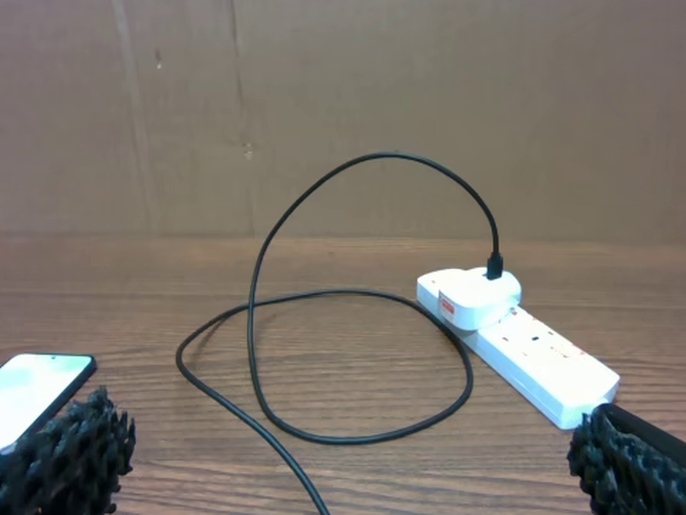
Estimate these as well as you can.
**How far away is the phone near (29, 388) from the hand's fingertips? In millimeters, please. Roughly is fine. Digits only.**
377

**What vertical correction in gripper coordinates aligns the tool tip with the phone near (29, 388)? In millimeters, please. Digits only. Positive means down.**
172

